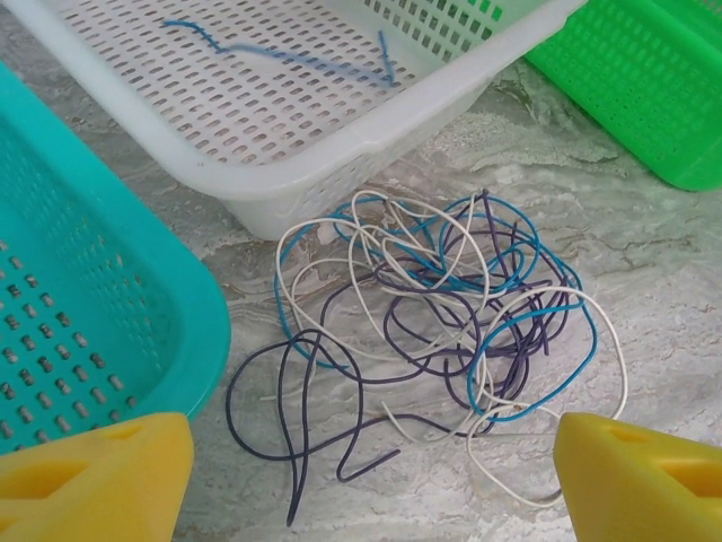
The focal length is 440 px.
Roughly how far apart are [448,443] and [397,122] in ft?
0.504

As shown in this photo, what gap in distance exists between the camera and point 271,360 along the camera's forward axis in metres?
0.229

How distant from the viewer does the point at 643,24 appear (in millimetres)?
253

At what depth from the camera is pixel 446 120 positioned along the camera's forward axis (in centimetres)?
29.9

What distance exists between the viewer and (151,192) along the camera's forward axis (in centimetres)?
26.8

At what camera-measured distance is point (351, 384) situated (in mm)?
228

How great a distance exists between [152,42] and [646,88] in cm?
34.7

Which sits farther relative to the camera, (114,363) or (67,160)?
(114,363)

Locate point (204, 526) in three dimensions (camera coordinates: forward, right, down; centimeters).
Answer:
(19.1, -7.1, 11.1)

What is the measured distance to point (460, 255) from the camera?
0.888 feet

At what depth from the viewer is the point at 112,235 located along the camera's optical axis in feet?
0.473

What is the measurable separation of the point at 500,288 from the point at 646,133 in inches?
6.49

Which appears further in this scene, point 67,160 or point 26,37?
point 26,37

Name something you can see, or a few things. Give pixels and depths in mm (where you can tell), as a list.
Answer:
- tangled cables (451, 305)
- tabletop (632, 260): 285 mm
- white basket (327, 186)

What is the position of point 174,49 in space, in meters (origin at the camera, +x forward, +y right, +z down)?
(0.319, -0.140, -0.162)

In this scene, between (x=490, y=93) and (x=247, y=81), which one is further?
(x=490, y=93)

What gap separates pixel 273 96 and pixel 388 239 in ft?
0.443

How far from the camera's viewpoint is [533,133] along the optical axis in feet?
1.082
